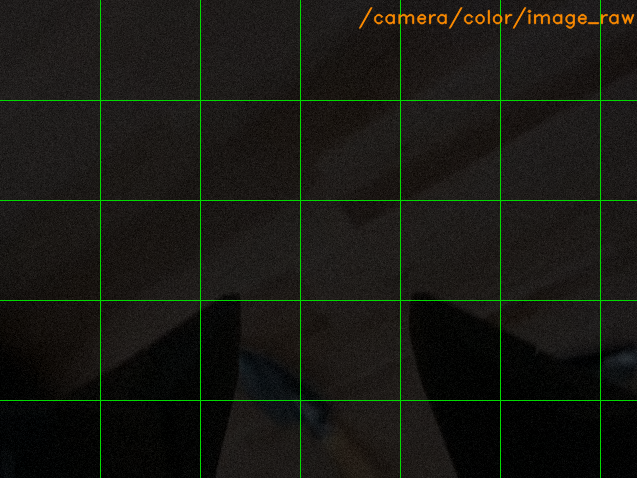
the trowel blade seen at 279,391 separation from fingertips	170 mm
